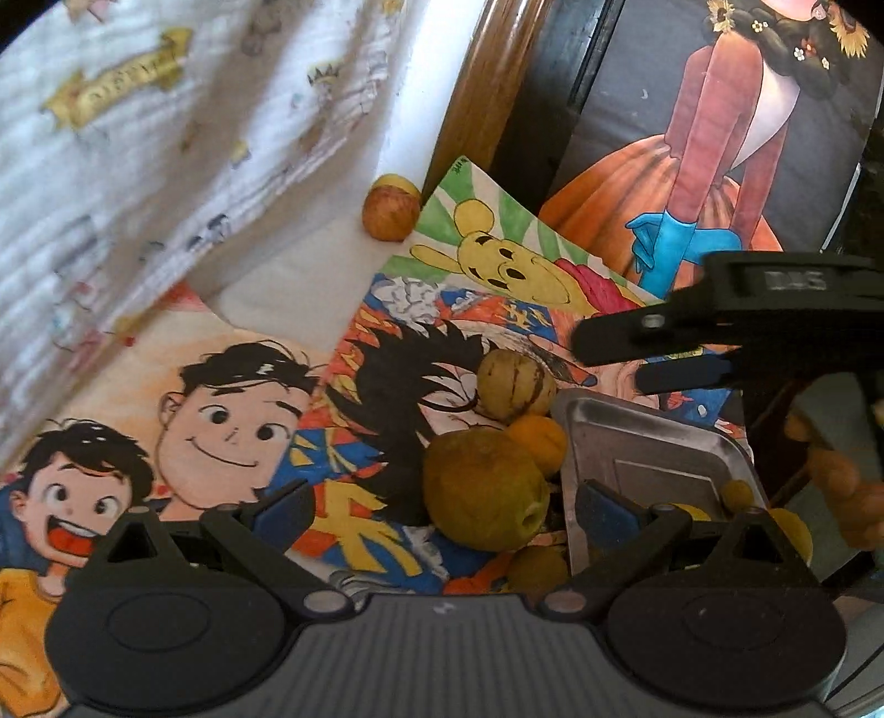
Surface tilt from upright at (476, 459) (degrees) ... 60
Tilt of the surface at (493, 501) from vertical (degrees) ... 47
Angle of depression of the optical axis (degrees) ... 35
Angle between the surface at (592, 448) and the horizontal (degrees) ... 1
